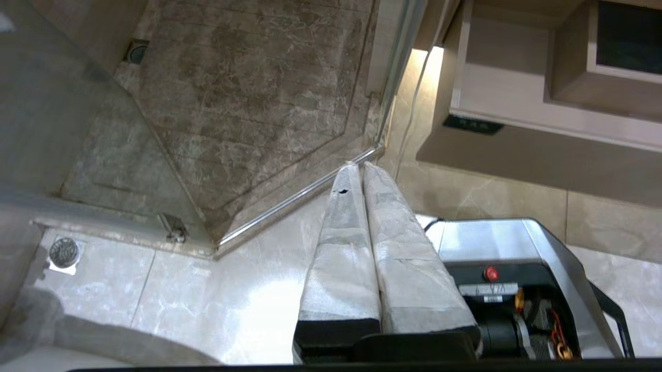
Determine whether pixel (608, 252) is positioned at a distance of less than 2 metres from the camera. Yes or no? Yes.
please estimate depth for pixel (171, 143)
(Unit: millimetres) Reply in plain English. In camera coordinates, pixel (171, 143) has a depth of 945 millimetres.
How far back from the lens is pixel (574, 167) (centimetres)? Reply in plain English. The estimated depth of pixel (574, 167) from the camera is 64.8 centimetres.
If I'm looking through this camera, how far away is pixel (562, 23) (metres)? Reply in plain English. From the lens, pixel (562, 23) is about 0.753 metres away.
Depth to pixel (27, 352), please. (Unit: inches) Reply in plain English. From the viewpoint of this photo, pixel (27, 352) is 31.8 inches away.
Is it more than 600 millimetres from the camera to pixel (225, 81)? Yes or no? Yes.
